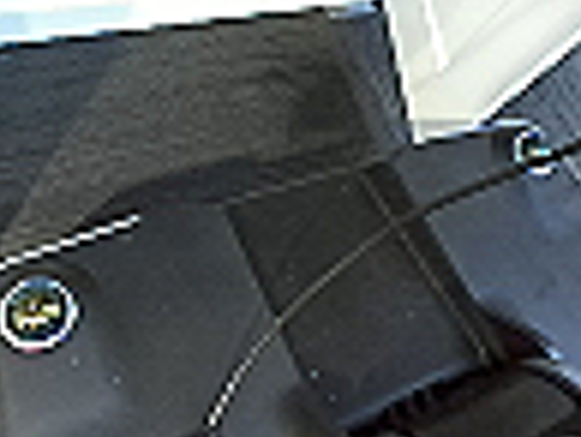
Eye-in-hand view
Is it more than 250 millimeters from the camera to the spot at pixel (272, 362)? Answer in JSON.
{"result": true}

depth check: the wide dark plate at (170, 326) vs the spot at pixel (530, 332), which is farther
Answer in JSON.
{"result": "spot at pixel (530, 332)"}

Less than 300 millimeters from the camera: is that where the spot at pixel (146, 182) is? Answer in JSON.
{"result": false}

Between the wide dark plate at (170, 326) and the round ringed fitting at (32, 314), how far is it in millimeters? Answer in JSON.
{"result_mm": 103}

